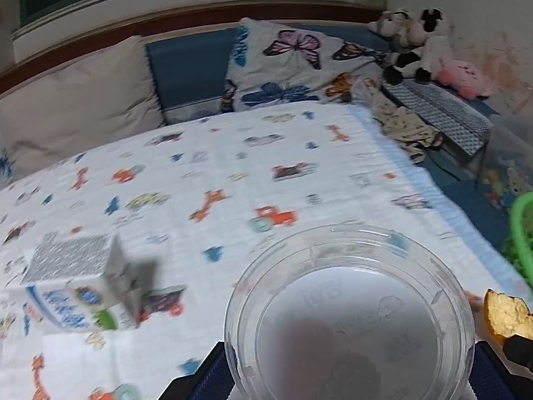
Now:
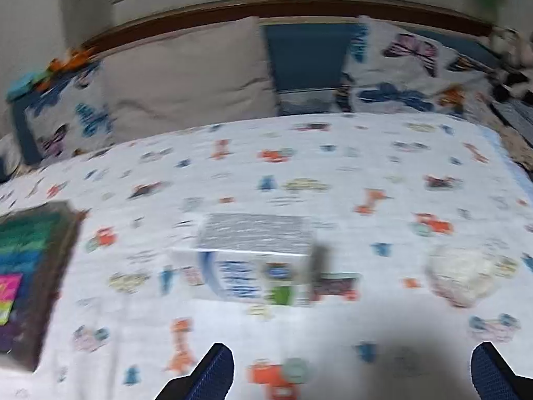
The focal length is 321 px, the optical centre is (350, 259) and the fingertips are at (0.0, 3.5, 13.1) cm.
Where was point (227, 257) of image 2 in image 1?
[45, 289]
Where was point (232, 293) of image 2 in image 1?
[68, 324]
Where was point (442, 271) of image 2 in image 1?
[275, 268]
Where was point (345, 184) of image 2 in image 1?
[185, 192]
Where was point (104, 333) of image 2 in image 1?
out of view
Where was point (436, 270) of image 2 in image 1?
[268, 268]
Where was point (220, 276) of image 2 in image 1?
[52, 309]
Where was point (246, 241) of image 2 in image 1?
[57, 270]
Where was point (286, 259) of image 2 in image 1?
[86, 282]
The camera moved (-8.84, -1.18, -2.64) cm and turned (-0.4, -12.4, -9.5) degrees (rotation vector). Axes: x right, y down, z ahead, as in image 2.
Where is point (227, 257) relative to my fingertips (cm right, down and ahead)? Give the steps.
Match in image 1: (45, 289)
Lens distortion: too large to triangulate
Depth ~ 21.2 cm
Right of the camera ~ -8.5 cm
Down from the camera ~ -0.1 cm
Offset = (right, down, depth) - fingertips = (-8.5, -0.1, 21.2) - (0.0, 3.5, 13.1) = (-8.5, -3.6, 8.1) cm
Would closing now pinch that exact spot? no
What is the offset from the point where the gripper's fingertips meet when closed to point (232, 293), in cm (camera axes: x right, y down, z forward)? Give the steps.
Match in image 1: (68, 324)
Lens distortion: too large to triangulate
Depth ~ 24.5 cm
Right of the camera ~ -9.4 cm
Down from the camera ~ 2.8 cm
Offset = (right, down, depth) - fingertips = (-9.4, 2.8, 24.5) - (0.0, 3.5, 13.1) = (-9.4, -0.7, 11.4) cm
Would closing now pinch that exact spot? no
